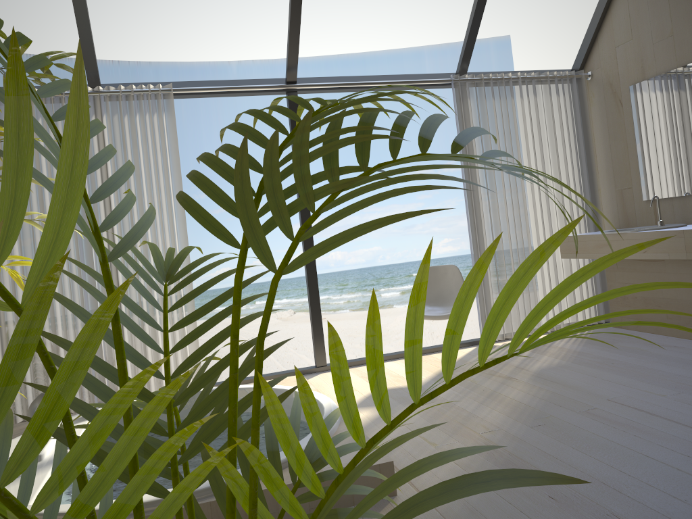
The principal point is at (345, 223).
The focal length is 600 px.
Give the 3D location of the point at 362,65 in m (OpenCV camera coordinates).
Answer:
(0.42, -3.96, 15.00)

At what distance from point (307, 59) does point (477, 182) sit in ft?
36.5

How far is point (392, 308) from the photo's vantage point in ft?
48.8

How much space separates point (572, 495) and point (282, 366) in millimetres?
12925

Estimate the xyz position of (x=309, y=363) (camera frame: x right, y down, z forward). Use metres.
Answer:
(-0.90, 3.43, 14.61)

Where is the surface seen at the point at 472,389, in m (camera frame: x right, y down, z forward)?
(0.73, 0.95, 3.43)

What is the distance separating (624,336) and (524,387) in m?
1.50

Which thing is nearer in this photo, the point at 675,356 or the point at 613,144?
the point at 675,356

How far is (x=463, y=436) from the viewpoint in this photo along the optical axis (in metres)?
2.69

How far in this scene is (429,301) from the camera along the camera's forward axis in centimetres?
426

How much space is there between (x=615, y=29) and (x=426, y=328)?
36.2ft

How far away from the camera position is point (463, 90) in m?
4.65

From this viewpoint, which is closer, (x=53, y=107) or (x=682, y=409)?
(x=682, y=409)

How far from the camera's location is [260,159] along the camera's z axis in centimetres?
1460

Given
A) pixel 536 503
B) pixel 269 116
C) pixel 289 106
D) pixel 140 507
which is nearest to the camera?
pixel 140 507

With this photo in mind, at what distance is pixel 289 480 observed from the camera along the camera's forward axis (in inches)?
81.8

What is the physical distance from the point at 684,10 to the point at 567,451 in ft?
10.4

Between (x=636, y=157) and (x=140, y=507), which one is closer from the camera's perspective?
(x=140, y=507)

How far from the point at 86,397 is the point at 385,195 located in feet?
12.6

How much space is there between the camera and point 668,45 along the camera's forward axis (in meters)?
4.17

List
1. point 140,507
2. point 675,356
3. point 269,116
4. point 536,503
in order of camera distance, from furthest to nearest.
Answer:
point 675,356 > point 536,503 > point 269,116 > point 140,507

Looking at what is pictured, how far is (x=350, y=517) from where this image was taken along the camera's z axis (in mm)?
453

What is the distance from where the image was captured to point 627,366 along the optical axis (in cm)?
356
